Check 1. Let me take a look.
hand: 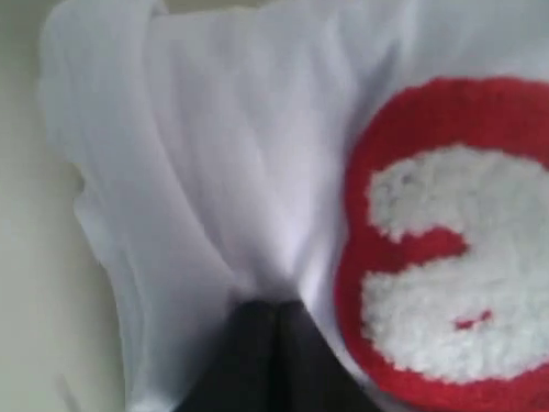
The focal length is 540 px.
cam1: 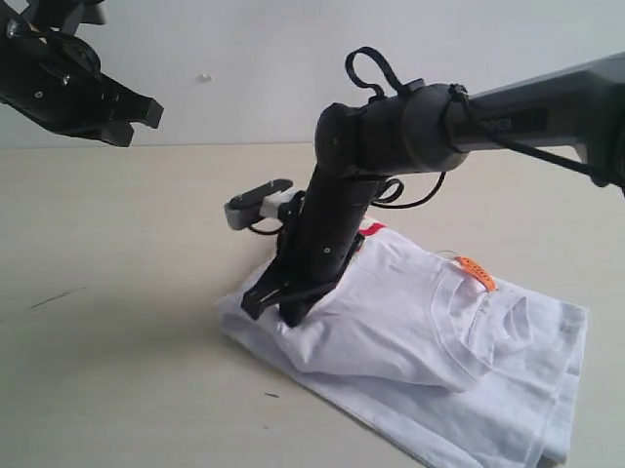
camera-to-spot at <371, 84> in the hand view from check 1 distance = 11.5 cm.
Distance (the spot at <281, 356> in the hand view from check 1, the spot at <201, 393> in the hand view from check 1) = 2.0 cm.
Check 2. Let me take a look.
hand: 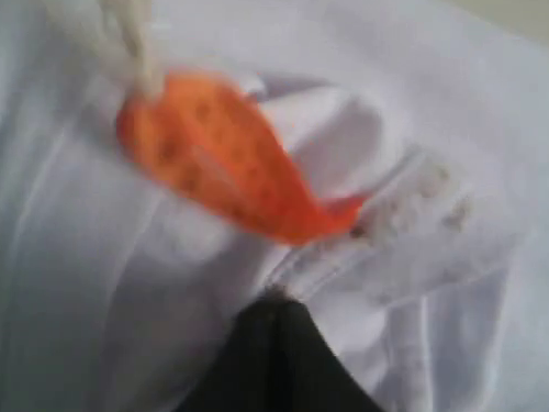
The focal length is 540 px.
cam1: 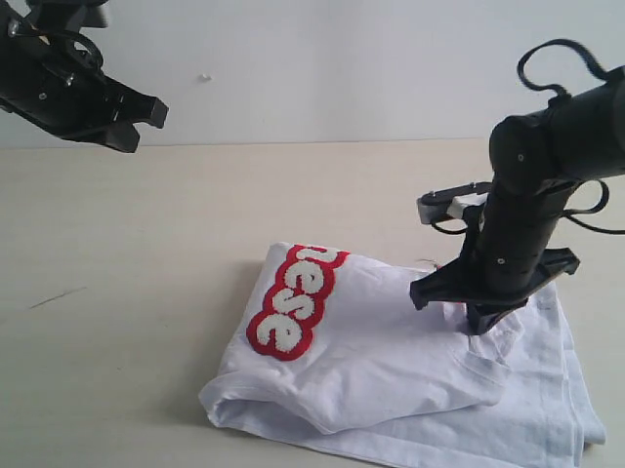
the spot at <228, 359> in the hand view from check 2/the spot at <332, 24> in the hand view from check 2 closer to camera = The spot at <228, 359> in the hand view from check 2.
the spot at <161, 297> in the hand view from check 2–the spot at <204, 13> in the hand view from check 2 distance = 5.6 cm.
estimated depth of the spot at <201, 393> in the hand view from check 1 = 8.1 cm.
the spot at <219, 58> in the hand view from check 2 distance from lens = 10.6 cm.
